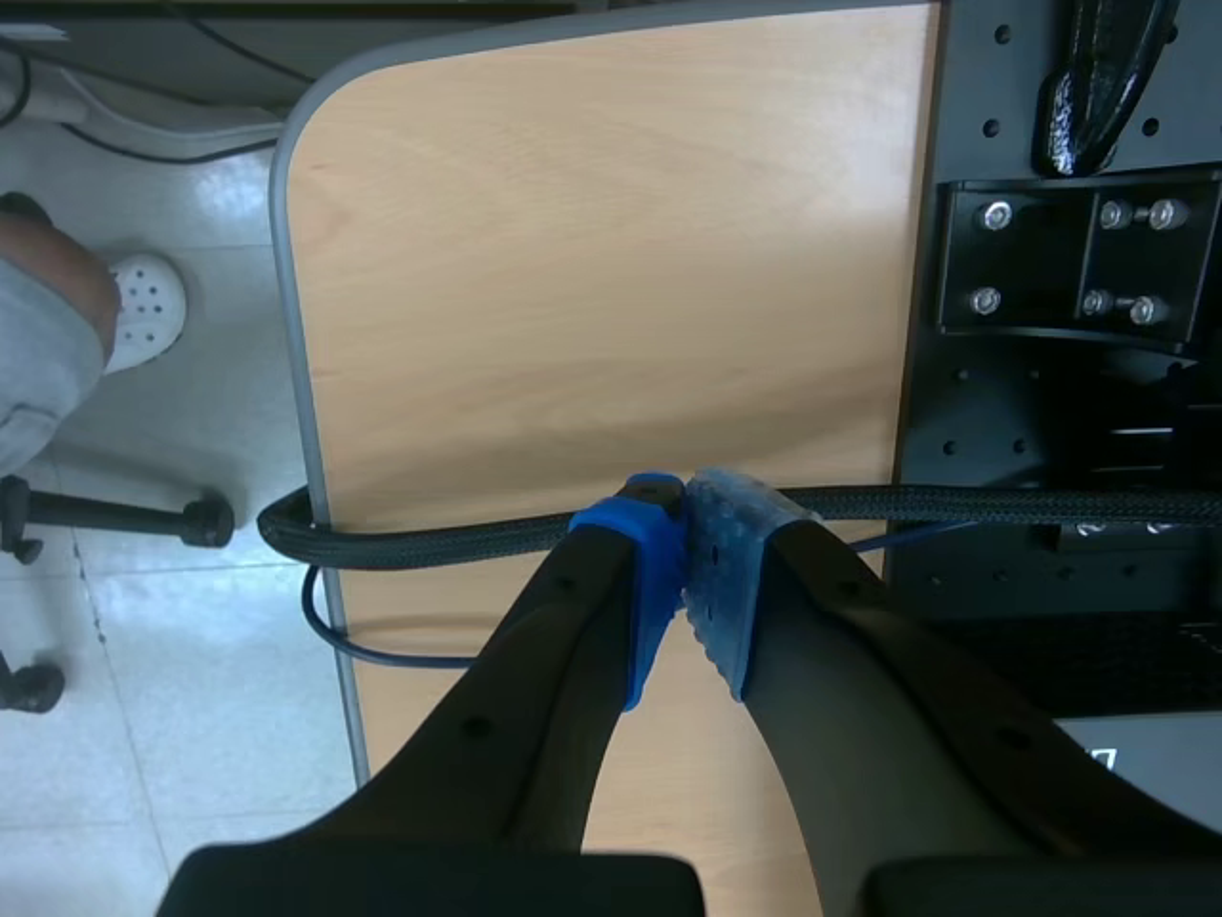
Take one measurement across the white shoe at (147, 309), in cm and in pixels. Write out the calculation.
Real size ≈ 12.9 cm
Edges: (144, 362), (151, 253)
Size in pixels = sqrt((151 - 144)^2 + (362 - 253)^2) = 109 px
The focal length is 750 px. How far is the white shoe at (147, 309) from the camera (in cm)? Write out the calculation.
Depth = focal length * real size / size in pixels = 750 * 12.9 / 109 = 88.8 cm
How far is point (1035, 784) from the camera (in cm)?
6.0
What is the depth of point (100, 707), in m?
1.077
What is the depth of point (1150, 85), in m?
0.266
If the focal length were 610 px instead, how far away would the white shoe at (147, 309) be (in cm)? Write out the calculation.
Depth = focal length * real size / size in pixels = 610 * 12.9 / 109 = 72.2 cm
